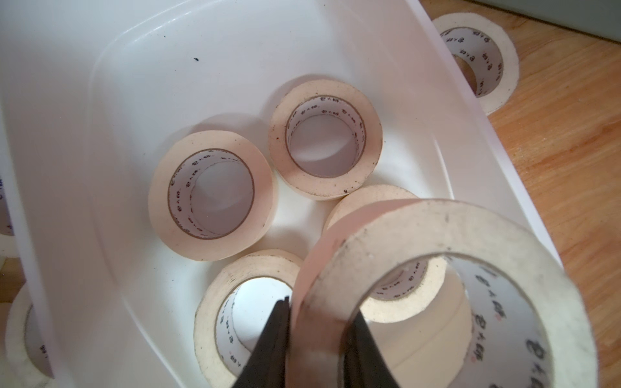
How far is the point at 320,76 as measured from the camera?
0.843ft

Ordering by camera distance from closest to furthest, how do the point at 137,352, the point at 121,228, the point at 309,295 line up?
the point at 309,295 → the point at 137,352 → the point at 121,228

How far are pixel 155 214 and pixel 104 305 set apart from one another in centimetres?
7.2

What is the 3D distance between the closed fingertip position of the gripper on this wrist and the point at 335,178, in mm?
128

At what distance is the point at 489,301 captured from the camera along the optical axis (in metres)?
0.084

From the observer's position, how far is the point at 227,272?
0.631ft

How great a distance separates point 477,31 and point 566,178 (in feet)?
0.616

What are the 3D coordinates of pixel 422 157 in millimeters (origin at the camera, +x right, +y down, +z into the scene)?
(120, -31, 241)

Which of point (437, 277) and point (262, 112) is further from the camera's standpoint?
point (262, 112)

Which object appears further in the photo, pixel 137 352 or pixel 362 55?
pixel 362 55

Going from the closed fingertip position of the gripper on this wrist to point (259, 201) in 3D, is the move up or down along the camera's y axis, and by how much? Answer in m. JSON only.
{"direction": "up", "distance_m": 0.039}

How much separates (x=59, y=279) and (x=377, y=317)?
9.21 inches

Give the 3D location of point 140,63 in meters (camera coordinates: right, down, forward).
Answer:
(-0.203, -0.137, 0.255)

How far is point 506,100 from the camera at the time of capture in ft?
0.752

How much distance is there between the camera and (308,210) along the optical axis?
0.775ft

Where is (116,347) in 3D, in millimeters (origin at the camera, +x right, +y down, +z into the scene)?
(-144, 109, 159)

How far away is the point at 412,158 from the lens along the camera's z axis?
0.799ft

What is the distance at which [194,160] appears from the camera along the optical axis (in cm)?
21.6

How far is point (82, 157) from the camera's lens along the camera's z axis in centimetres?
19.9

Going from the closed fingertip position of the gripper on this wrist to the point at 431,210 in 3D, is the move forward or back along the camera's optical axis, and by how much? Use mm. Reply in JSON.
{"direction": "back", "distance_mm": 27}

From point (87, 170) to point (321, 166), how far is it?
0.221m

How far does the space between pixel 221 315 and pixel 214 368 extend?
1.42 inches

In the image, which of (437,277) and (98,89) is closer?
(437,277)

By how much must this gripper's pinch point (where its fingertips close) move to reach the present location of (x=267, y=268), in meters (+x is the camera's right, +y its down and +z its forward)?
(-0.041, 0.016, 0.097)

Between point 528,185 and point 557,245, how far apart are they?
6.7cm

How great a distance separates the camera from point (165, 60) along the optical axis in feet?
0.839

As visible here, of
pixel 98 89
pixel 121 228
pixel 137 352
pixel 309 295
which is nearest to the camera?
pixel 309 295
